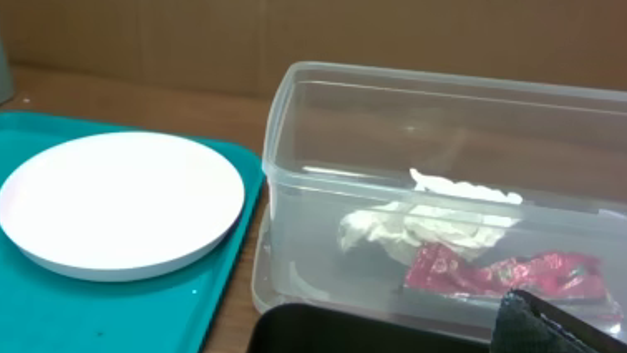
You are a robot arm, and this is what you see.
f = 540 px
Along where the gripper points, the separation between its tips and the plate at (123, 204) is 28.9 cm.
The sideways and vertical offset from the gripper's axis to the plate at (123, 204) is 9.0 cm to the left and 16.7 cm down.
